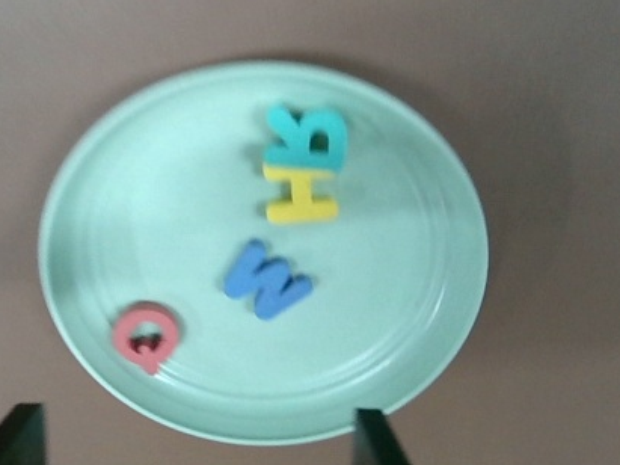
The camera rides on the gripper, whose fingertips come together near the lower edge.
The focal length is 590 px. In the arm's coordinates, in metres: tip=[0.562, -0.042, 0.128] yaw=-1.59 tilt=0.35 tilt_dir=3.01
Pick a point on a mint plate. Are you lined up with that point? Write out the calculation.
Mint plate: pixel (88, 233)
Going straight down, the gripper lands at: (224, 242)
Error right in the picture ≈ -0.062 m
Error up in the picture ≈ 0.009 m
Picture right, in the arm's axes = (cos(yaw), sin(yaw)) = (cos(-1.59), sin(-1.59)) = (-0.019, -1.000)
Picture up, in the arm's axes = (-sin(yaw), cos(yaw)) = (1.000, -0.019)
Move = error right * picture right + error up * picture up = -0.062 * (-0.019, -1.000) + 0.009 * (1.000, -0.019) = (0.010, 0.062) m
New position = tip + move = (0.562, -0.042) + (0.010, 0.062) = (0.572, 0.020) m
Length of the move = sqrt(0.010^2 + 0.062^2) = 0.063 m
Lined up (within 0.02 m)? 0.063 >= 0.02, so no
